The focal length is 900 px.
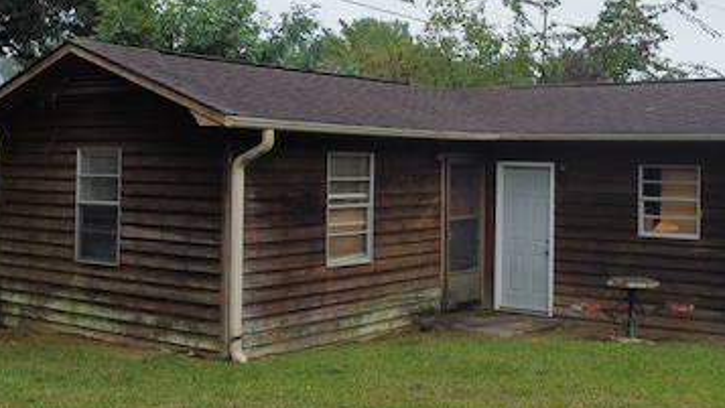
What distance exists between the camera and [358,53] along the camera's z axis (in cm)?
2904

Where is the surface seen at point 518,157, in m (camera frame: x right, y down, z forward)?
(2.18, -0.65, 12.35)

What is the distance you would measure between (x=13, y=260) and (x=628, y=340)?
763 centimetres

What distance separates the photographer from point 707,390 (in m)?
7.60

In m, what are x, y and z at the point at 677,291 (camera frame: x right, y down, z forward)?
(3.92, 1.09, 10.98)

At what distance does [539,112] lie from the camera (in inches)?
512

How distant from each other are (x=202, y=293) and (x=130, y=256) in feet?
3.85

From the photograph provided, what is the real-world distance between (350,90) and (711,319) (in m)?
5.58

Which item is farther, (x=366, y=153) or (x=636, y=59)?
(x=636, y=59)

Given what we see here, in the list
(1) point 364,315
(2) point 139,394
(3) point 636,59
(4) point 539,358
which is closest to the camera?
(2) point 139,394

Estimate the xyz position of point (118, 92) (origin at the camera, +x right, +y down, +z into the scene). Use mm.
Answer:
(-2738, -1270, 10322)

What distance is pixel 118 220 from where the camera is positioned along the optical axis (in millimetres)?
10377

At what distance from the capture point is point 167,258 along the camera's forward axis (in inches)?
390

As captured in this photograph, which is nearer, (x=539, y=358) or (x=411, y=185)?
(x=539, y=358)

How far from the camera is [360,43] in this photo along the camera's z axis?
1170 inches

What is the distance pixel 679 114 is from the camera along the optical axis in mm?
11290

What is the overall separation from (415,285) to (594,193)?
2.63 metres

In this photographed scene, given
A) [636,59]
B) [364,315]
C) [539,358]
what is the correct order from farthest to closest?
[636,59]
[364,315]
[539,358]

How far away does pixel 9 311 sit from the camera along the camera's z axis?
1171 centimetres

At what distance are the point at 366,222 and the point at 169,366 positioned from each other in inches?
121

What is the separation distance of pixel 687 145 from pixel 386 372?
16.3 feet

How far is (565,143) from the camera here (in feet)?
38.8

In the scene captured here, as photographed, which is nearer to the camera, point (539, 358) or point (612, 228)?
point (539, 358)
